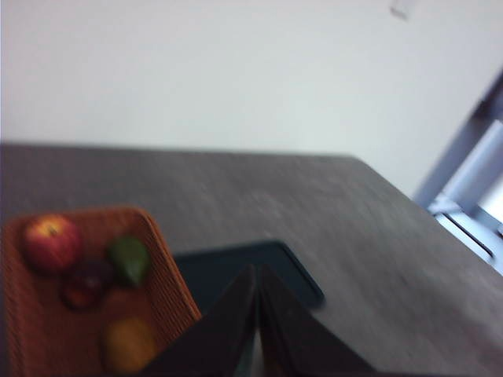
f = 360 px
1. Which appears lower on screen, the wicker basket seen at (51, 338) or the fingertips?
The wicker basket seen at (51, 338).
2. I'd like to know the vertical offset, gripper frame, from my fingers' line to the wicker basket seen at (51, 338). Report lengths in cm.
Down by 23.8 cm.
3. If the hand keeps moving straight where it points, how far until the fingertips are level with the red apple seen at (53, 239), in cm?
29.2 cm.
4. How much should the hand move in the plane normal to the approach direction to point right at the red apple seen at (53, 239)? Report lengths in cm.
Left by 25.6 cm and down by 14.4 cm.
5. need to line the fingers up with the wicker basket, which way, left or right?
Left.
